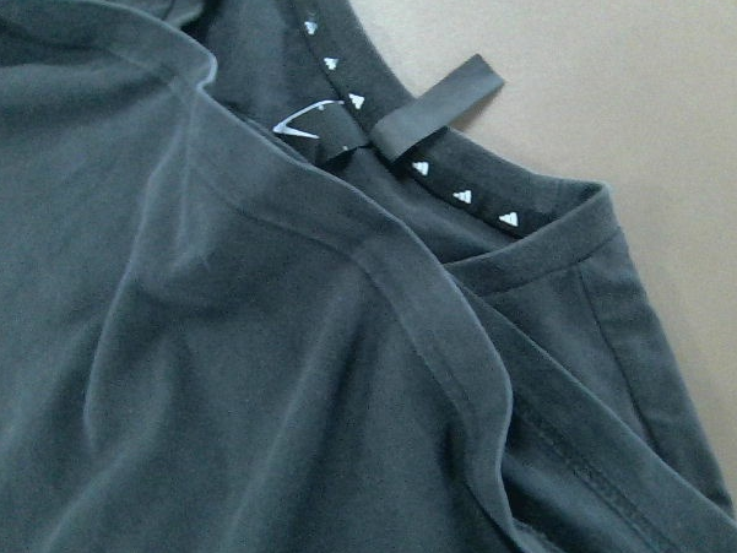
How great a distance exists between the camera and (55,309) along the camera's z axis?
22.0 centimetres

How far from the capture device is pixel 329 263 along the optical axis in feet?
0.661

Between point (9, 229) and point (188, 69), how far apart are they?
0.330 ft

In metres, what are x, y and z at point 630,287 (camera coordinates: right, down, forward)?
(0.089, 0.004, 0.192)

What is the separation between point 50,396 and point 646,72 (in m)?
0.255

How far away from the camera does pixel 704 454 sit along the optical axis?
0.180m

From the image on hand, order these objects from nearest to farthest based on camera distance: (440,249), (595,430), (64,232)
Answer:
1. (595,430)
2. (440,249)
3. (64,232)

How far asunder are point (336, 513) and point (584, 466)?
8.1cm

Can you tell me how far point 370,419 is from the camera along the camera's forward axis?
191 millimetres

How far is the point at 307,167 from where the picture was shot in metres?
0.192

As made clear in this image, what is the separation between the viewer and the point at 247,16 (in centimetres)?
23.5

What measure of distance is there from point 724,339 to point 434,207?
0.109 m

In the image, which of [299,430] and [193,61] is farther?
[193,61]

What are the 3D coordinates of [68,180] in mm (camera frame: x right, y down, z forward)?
(-124, -40, 235)

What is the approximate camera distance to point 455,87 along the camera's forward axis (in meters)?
0.219

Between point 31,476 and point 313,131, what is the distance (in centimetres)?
16.2

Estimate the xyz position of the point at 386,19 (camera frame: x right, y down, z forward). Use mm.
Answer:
(8, -106, 233)

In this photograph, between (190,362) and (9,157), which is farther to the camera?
(9,157)

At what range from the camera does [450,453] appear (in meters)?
0.188

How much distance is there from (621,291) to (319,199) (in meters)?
0.107

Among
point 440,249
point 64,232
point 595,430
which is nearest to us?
point 595,430

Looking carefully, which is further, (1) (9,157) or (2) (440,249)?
(1) (9,157)

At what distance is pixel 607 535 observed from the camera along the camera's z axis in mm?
173
